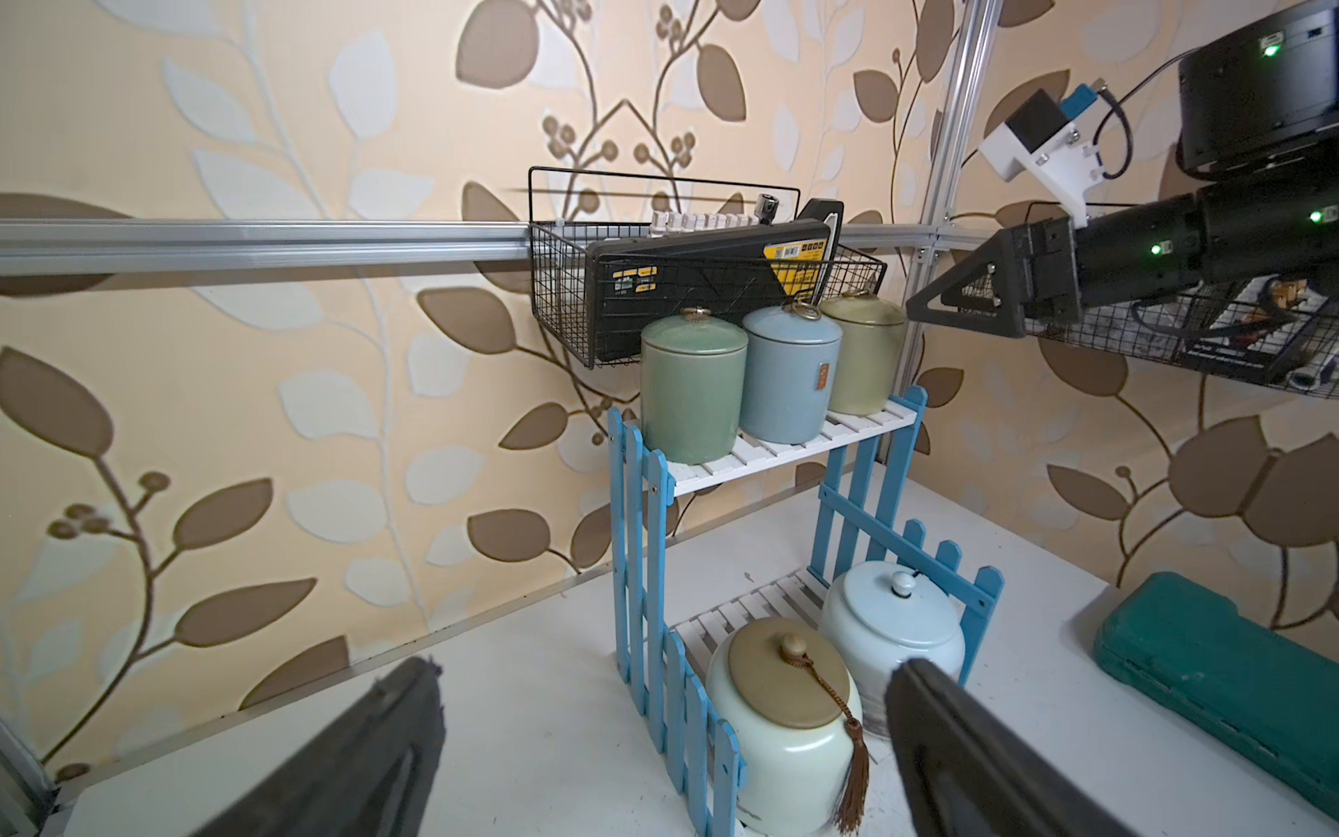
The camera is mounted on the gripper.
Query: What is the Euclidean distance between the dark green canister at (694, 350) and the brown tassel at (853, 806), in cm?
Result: approx 34.9 cm
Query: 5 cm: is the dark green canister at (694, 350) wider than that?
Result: yes
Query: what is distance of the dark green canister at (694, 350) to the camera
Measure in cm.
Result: Looks like 31.6 cm.
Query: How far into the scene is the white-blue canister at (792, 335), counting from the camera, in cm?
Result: The depth is 35.2 cm.
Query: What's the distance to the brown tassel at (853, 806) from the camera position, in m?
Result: It's 0.359 m away.
